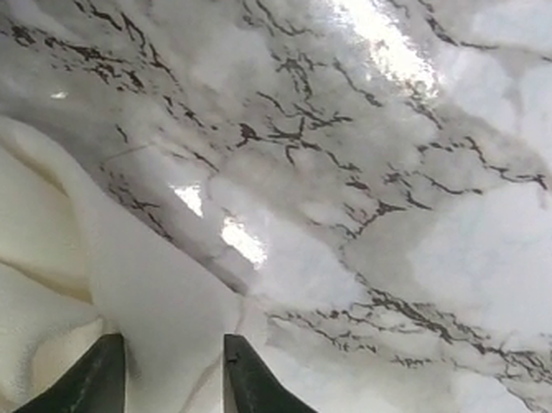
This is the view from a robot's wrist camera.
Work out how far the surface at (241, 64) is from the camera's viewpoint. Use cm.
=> Roughly 15cm
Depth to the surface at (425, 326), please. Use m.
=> Roughly 0.19m
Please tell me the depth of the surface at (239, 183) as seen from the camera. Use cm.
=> Roughly 16cm
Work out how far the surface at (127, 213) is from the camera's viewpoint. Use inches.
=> Roughly 6in
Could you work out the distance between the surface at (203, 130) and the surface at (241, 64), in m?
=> Roughly 0.02m
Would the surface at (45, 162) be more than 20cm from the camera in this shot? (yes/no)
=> No
